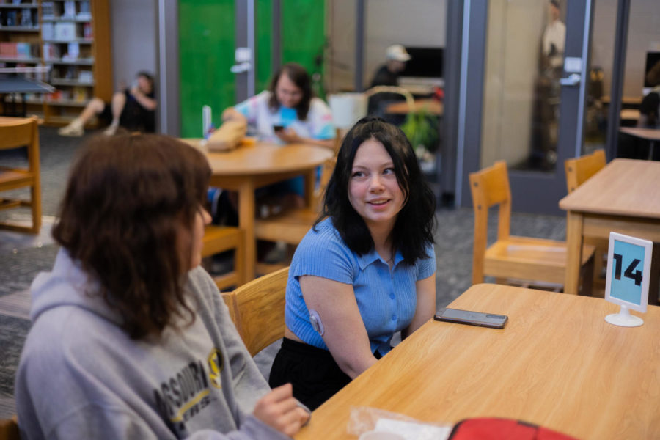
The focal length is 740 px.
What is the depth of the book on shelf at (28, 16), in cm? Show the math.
Edges: (28, 8), (28, 27)
Physical size ≈ 30.8 cm
Size in pixels = 27 - 8 = 19 px
Distance from the camera = focal length × physical size / size in pixels = 740 × 30.8 / 19 = 1199.6 cm
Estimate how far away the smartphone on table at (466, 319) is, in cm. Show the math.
Edges: (435, 314), (506, 323)
Physical size ≈ 16.3 cm
Size in pixels = √((506 - 435)² + (323 - 314)²) = 72 px
Distance from the camera = focal length × physical size / size in pixels = 740 × 16.3 / 72 = 167.5 cm
